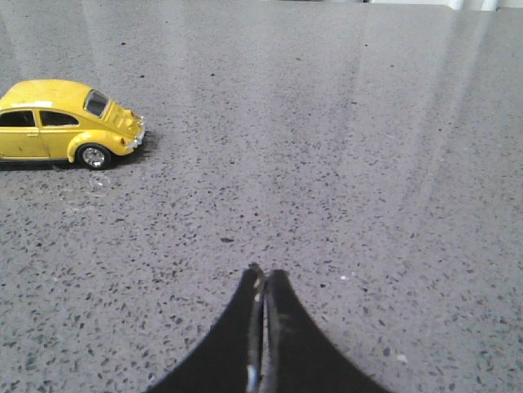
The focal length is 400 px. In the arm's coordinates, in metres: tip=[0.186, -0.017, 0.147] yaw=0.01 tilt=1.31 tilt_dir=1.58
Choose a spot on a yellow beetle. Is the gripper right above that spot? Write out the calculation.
Yellow beetle: at (66, 121)
Where the gripper would land: (266, 373)
Offset right in the picture: about -0.108 m
Offset up in the picture: about 0.128 m
Picture right, in the arm's axes = (cos(yaw), sin(yaw)) = (cos(0.01), sin(0.01)) = (1.000, 0.010)
Picture up, in the arm's axes = (-sin(yaw), cos(yaw)) = (-0.010, 1.000)
Move = offset right * picture right + offset up * picture up = -0.108 * (1.000, 0.010) + 0.128 * (-0.010, 1.000) = (-0.109, 0.127) m
New position = tip + move = (0.186, -0.017) + (-0.109, 0.127) = (0.077, 0.110) m
Length of the move = sqrt((-0.109)^2 + 0.127^2) = 0.167 m
Lined up (within 0.02 m)? 0.167 >= 0.02, so no
